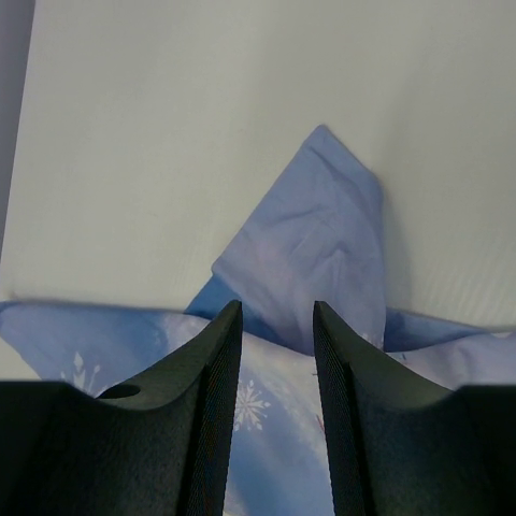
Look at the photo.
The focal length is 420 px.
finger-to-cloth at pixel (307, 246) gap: 6 inches
